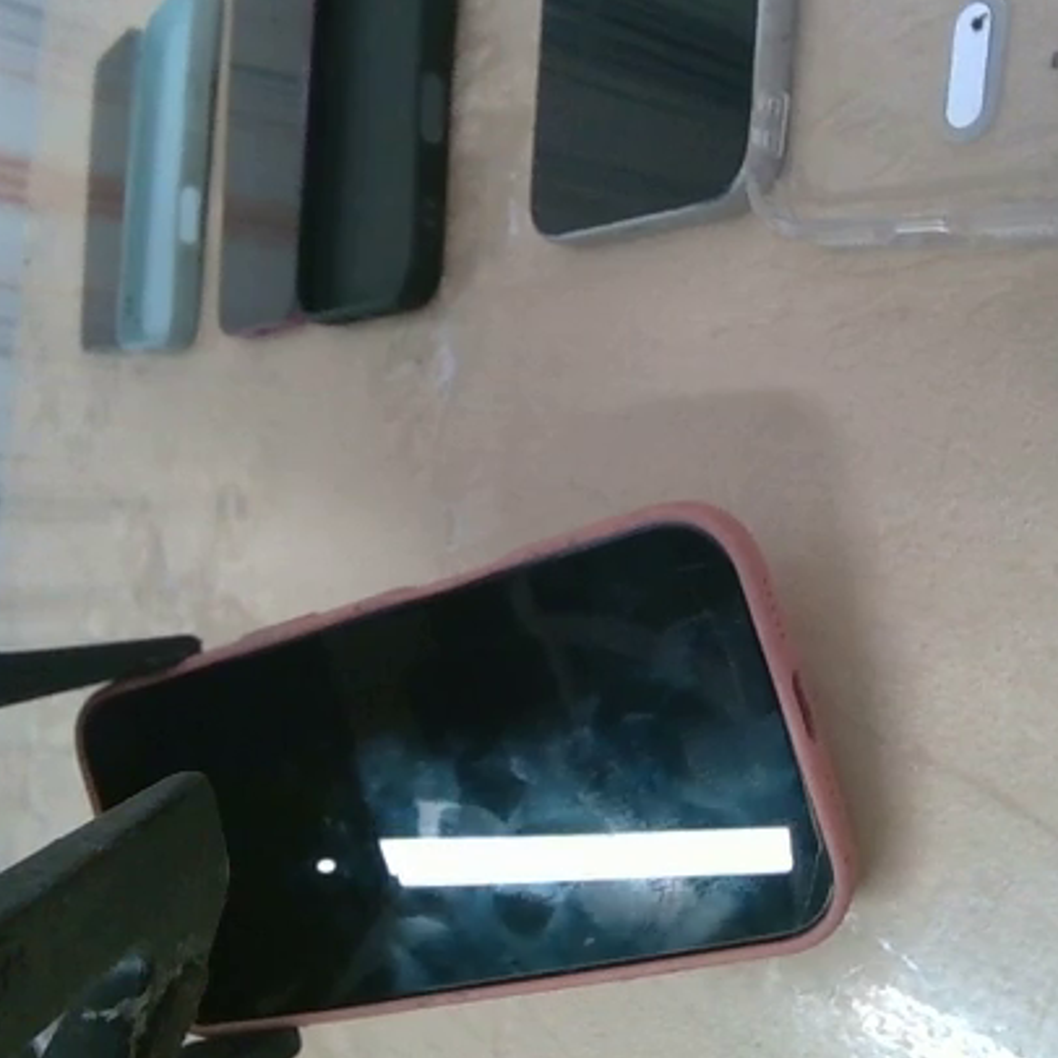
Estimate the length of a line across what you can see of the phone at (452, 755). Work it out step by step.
Actual size ≈ 7.1 cm
Endpoints: (401, 593), (525, 988)
Size in pixels = √((525 - 401)² + (988 - 593)²) = 414 px
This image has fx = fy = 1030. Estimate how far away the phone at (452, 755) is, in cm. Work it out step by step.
Depth = focal length · actual size / size in pixels = 1030 · 7.1 / 414 = 17.7 cm
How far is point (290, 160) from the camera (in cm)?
33.5
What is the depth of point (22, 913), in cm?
7.0
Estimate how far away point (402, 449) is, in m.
0.286
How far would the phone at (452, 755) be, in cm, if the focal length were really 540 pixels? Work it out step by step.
Depth = focal length · actual size / size in pixels = 540 · 7.1 / 414 = 9.3 cm
